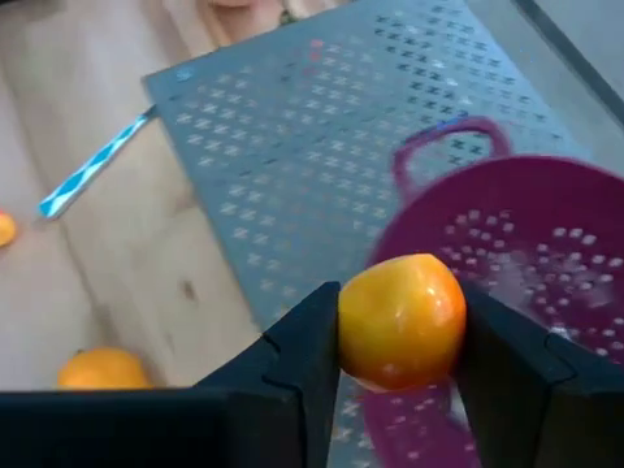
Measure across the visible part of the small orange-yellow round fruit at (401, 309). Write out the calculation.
Physical span ~ 2.7 cm
Edge pixels: (401, 258), (401, 389)
Span in the image = 389 - 258 = 131 px
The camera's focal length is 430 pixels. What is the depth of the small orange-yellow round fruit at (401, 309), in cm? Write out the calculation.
Depth = focal length * physical span / span in the image = 430 * 2.7 / 131 = 8.9 cm
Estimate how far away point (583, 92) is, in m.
1.52
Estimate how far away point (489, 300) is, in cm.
9.1
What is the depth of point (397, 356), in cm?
8.5
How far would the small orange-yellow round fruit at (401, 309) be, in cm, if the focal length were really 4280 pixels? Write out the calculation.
Depth = focal length * physical span / span in the image = 4280 * 2.7 / 131 = 88.2 cm
